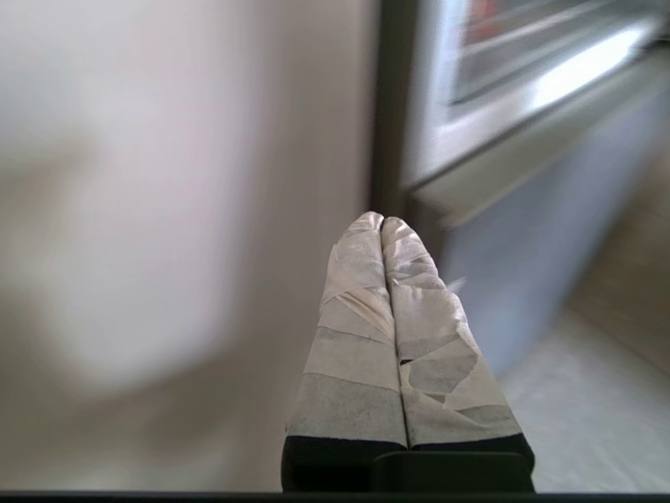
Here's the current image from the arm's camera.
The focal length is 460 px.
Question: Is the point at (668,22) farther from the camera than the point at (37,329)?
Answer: yes

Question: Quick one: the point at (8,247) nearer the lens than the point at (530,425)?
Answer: yes

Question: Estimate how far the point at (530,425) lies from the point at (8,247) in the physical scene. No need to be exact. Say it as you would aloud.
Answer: one hundred seventeen centimetres

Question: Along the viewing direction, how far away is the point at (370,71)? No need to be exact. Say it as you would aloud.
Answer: thirty-six centimetres

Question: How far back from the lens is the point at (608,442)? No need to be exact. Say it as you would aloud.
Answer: one hundred nine centimetres

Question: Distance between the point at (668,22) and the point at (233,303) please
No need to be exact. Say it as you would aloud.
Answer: seventy-one centimetres

